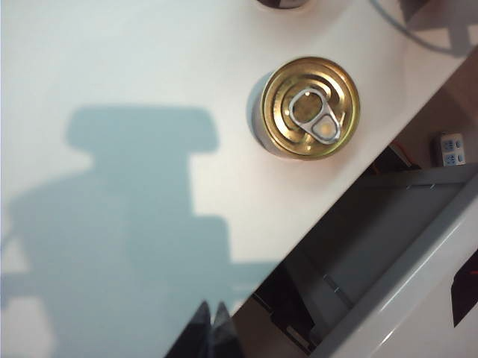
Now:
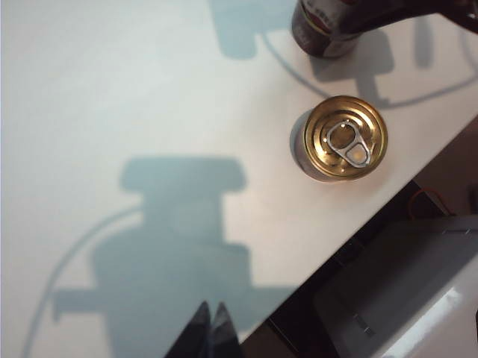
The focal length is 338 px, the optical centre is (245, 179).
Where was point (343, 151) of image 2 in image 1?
[308, 125]
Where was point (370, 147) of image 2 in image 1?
[339, 118]
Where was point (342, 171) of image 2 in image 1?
[308, 149]
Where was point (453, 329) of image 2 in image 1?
[428, 304]
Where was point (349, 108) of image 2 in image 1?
[315, 72]
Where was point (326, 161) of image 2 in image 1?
[289, 137]
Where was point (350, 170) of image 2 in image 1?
[318, 147]
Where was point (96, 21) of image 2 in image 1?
out of view
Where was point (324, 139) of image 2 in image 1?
[286, 112]
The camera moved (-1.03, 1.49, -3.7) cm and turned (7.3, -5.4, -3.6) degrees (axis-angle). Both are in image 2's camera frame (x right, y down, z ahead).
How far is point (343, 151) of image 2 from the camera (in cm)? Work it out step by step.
In image 1: (308, 125)
Lens distortion: small
Without the rotation = (308, 125) rotated by (-7.3, 5.4, 3.6) degrees = (343, 173)
Disparity in y = 173 - 151 = 22 px
Pixels from centre = 173 - 179 = -6 px
Depth = (focal length · move down - pixels from centre · move ahead) / disparity = (338 · 1.49 - (-6) · (-3.7)) / 22 = (503.62 - 22.2) / 22 = 481.42 / 22 = 21.9 cm
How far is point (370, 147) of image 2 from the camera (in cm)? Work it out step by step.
In image 1: (339, 118)
Lens distortion: small
Without the rotation = (339, 118) rotated by (-7.3, 5.4, 3.6) degrees = (375, 168)
Disparity in y = 168 - 147 = 21 px
Pixels from centre = 168 - 179 = -11 px
Depth = (focal length · move down - pixels from centre · move ahead) / disparity = (338 · 1.49 - (-11) · (-3.7)) / 21 = (503.62 - 40.7) / 21 = 462.92 / 21 = 22.0 cm
